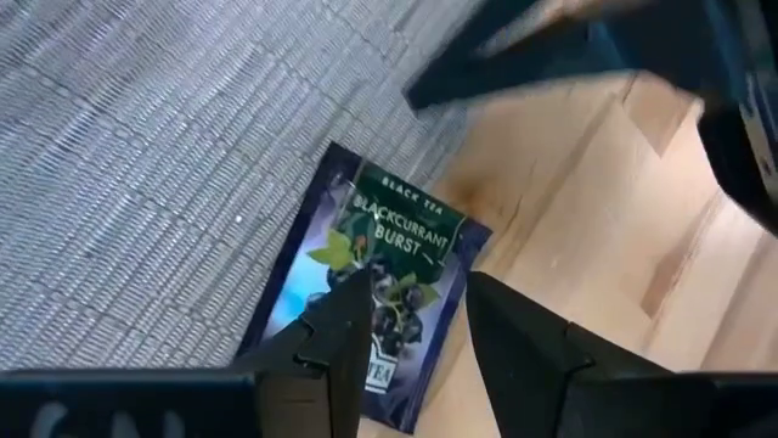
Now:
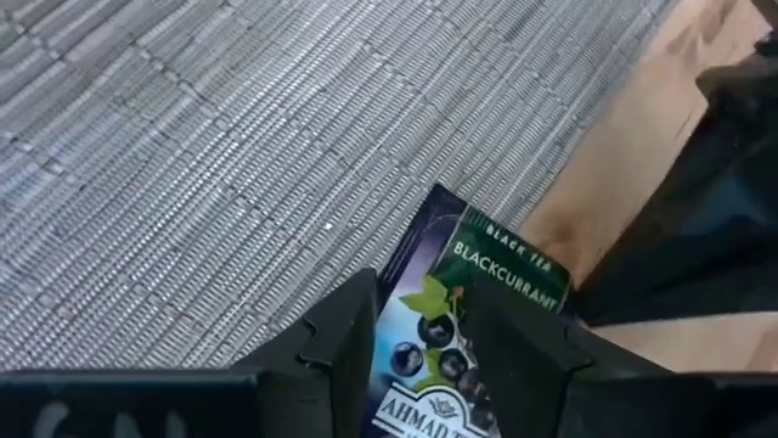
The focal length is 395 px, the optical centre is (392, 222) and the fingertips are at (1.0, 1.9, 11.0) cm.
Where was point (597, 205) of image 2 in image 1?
[498, 170]
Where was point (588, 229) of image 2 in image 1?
[492, 189]
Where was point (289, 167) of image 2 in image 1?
[195, 168]
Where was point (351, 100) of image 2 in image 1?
[249, 100]
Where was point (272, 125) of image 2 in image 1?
[174, 131]
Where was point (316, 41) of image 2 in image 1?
[209, 47]
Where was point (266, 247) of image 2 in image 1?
[180, 244]
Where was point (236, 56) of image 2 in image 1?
[128, 67]
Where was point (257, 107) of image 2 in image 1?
[156, 115]
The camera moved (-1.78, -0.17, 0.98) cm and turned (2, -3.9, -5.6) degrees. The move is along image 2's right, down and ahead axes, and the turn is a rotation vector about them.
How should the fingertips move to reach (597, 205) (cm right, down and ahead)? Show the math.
In image 1: (498, 170)
Lens distortion: small
Corrected for the turn = (498, 170) rotated by (-2, 3.9, 5.6) degrees = (531, 195)
Disparity in x = 531 - 597 = -66 px
Pixels from centre = 531 - 392 = 139 px
Depth = (focal length × move right - pixels from centre × move ahead) / disparity = (395 × (-1.78) - 139 × 0.98) / (-66) = (-703.1 - 136.22) / (-66) = -839.32 / (-66) = 12.7 cm
Right of the camera = (x - centre x) × depth / focal length = (597 - 392) × 12.7 / 395 = 6.6 cm
Down from the camera = (y - centre y) × depth / focal length = (205 - 222) × 12.7 / 395 = -0.5 cm
From the fingertips = (right, down, depth) - fingertips = (6.6, -0.5, 12.7) - (1.0, 1.9, 11.0) = (5.6, -2.4, 1.7) cm
Is that point where the fingertips would close? no
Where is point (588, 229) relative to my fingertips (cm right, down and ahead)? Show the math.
In image 1: (492, 189)
Lens distortion: small
Corrected for the turn = (492, 189) rotated by (-2, 3.9, 5.6) degrees = (523, 214)
Disparity in x = 523 - 588 = -65 px
Pixels from centre = 523 - 392 = 131 px
Depth = (focal length × move right - pixels from centre × move ahead) / disparity = (395 × (-1.78) - 131 × 0.98) / (-65) = (-703.1 - 128.38) / (-65) = -831.48 / (-65) = 12.8 cm
Right of the camera = (x - centre x) × depth / focal length = (588 - 392) × 12.8 / 395 = 6.4 cm
Down from the camera = (y - centre y) × depth / focal length = (229 - 222) × 12.8 / 395 = 0.2 cm
From the fingertips = (right, down, depth) - fingertips = (6.4, 0.2, 12.8) - (1.0, 1.9, 11.0) = (5.4, -1.7, 1.8) cm
Is that point where the fingertips would close? no
